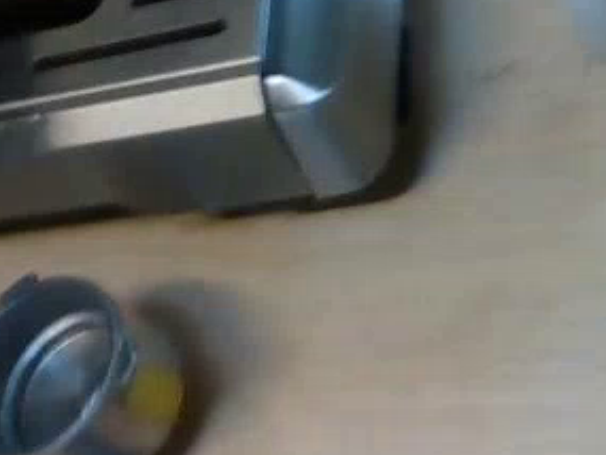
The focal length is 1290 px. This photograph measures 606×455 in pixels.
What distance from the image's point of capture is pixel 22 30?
43.4 cm

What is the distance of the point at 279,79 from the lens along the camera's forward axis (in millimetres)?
366

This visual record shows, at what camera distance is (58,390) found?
1.318ft

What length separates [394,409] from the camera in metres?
0.37

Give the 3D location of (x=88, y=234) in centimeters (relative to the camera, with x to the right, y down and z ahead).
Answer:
(-7.1, 0.3, 44.9)

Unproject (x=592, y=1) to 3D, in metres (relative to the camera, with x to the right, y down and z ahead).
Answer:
(0.073, -0.058, 0.326)

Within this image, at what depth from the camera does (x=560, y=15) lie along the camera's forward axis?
40.1 cm

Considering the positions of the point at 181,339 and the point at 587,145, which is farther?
the point at 181,339

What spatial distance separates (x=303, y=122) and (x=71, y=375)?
108mm

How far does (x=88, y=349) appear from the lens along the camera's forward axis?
1.321 feet

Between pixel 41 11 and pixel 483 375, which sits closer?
pixel 483 375

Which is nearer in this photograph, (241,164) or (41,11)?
(241,164)

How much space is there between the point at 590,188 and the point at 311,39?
90 millimetres

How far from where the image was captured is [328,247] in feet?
1.32

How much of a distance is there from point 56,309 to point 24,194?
4.2 centimetres

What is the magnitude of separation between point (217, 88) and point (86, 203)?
0.241 ft

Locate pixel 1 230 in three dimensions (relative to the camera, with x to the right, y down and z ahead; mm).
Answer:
(-103, 1, 468)

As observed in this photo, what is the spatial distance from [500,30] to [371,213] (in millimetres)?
72

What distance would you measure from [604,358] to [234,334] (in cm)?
11.8

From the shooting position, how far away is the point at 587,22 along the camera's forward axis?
333 millimetres

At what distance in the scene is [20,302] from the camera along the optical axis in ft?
1.31
